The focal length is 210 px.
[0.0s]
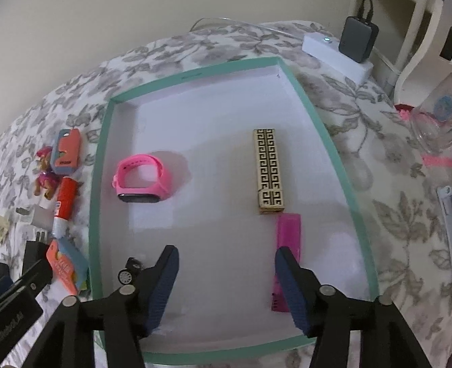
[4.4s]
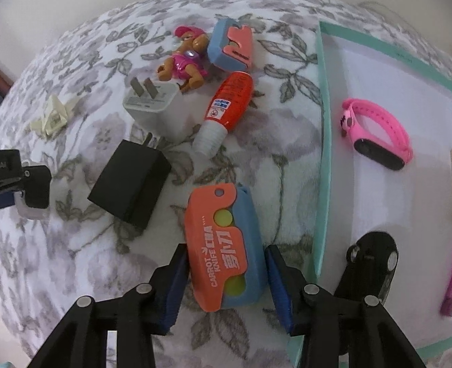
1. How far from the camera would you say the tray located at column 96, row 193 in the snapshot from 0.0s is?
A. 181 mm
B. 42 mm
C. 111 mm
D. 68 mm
A. 181 mm
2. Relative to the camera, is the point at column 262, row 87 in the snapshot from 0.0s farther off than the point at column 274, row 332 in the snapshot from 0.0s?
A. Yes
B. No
A. Yes
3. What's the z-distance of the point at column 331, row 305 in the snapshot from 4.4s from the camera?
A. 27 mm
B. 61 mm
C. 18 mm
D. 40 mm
B. 61 mm
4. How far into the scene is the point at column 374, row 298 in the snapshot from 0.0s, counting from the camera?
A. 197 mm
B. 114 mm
B. 114 mm
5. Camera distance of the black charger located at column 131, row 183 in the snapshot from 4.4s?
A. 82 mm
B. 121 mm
B. 121 mm
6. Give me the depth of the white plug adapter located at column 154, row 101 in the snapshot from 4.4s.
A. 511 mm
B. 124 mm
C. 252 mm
B. 124 mm
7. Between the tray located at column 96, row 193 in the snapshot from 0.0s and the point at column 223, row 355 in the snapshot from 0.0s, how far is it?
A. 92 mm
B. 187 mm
B. 187 mm
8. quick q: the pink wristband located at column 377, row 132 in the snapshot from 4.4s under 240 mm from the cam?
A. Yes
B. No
A. Yes
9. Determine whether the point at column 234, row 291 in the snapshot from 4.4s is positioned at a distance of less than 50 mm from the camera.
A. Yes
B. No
B. No
